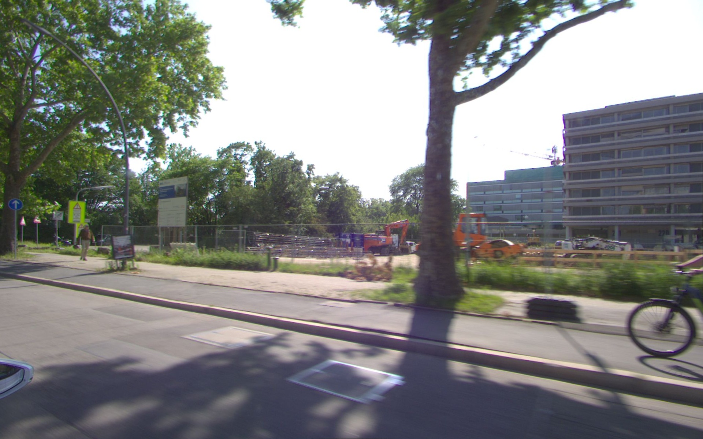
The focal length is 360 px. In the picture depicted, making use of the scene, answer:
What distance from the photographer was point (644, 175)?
7521cm

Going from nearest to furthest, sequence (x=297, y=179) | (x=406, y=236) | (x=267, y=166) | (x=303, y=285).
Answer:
(x=303, y=285) → (x=297, y=179) → (x=267, y=166) → (x=406, y=236)

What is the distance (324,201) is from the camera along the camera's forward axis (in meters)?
48.9

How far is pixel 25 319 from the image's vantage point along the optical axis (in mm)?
6814

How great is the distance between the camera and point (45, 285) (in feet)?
38.8

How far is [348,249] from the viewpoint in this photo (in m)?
42.1

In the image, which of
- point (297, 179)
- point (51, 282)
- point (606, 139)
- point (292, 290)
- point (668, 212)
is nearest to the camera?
point (292, 290)

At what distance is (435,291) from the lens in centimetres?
774

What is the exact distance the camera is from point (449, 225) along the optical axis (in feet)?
25.8

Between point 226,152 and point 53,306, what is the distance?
3268 cm

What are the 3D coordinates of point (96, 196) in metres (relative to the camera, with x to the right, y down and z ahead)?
(-37.84, -4.25, 53.22)

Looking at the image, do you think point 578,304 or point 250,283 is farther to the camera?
point 250,283

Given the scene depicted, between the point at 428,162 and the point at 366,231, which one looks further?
the point at 366,231

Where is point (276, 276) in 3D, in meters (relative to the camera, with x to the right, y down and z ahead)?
(-2.78, 1.76, 13.21)

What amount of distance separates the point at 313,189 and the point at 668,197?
67.6 m

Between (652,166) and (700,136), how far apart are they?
27.3 ft

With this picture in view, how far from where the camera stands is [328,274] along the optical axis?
1311 cm

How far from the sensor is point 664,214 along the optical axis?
67.5 meters

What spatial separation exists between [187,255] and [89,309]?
10.00 m

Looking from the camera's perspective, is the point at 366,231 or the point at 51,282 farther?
the point at 366,231

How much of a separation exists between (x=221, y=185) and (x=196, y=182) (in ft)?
8.31

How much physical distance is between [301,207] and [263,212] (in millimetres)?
5198

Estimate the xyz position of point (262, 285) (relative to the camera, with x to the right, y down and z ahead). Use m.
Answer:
(-2.62, 1.67, 10.49)
